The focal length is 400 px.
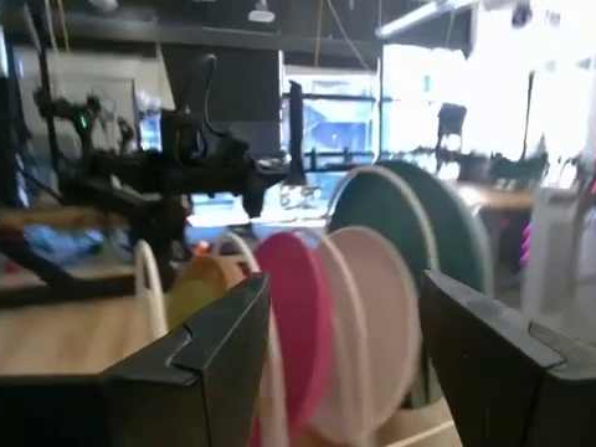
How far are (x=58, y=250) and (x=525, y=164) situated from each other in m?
3.473

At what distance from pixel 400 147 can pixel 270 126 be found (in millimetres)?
1623

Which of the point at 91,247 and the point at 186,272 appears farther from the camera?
the point at 91,247

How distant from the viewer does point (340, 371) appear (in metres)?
0.327

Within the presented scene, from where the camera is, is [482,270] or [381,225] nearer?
[482,270]

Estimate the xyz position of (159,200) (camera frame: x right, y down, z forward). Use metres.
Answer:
(-0.231, -0.039, 0.691)

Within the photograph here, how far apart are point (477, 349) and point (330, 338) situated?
25.3cm

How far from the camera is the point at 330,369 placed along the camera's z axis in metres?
0.323

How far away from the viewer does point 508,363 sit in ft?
0.212

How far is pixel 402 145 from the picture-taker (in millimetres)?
4951

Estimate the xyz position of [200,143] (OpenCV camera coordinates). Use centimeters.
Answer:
(-15.8, -13.0, 66.6)

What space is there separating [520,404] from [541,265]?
1984 mm

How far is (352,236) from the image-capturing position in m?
0.392

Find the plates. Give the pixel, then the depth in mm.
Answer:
(347, 360), 326 mm

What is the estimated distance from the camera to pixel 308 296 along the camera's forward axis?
322 mm

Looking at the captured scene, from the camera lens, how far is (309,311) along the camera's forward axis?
1.038 feet

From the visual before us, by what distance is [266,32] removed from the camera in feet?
15.536

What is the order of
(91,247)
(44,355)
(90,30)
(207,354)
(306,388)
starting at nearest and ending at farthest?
(207,354) → (306,388) → (44,355) → (91,247) → (90,30)
